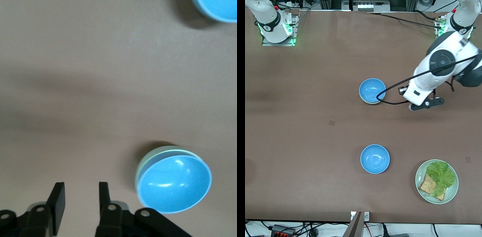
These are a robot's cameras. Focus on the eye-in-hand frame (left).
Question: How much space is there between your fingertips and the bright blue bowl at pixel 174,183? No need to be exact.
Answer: Approximately 291 mm

